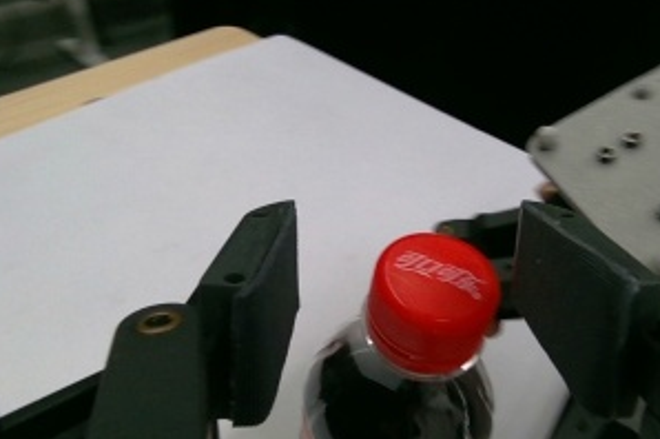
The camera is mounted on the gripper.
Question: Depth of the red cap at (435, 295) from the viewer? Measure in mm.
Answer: around 120 millimetres

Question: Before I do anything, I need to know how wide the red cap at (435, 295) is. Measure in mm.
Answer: around 31 millimetres

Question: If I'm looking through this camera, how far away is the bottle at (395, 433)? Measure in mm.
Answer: around 139 millimetres

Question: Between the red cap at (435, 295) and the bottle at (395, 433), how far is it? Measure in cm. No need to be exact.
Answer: around 5 centimetres

